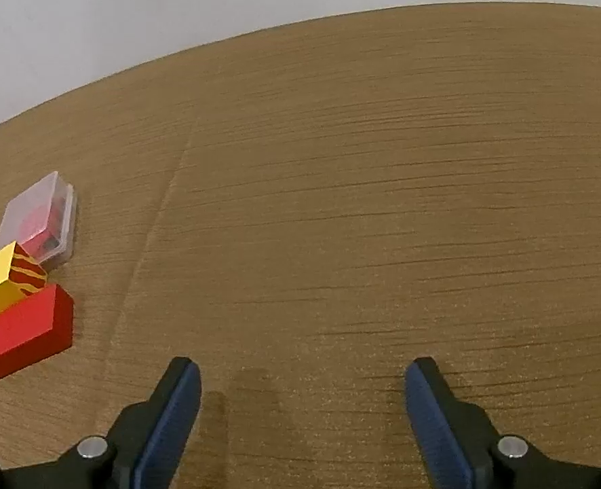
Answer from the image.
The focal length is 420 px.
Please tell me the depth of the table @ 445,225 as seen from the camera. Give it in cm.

roughly 14.7 centimeters

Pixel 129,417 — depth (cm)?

roughly 7.7 centimeters

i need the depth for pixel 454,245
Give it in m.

roughly 0.139 meters

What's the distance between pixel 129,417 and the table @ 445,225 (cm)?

roughly 12.2 centimeters

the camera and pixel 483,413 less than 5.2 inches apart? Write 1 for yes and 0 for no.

1

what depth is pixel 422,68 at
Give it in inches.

roughly 9.2 inches

